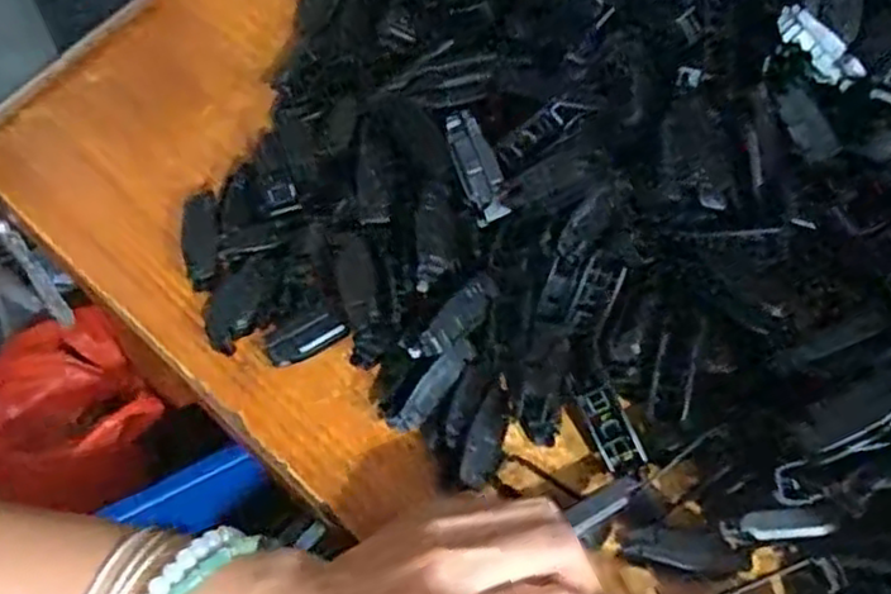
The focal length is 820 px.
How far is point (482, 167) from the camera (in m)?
0.359
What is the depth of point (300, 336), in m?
0.363
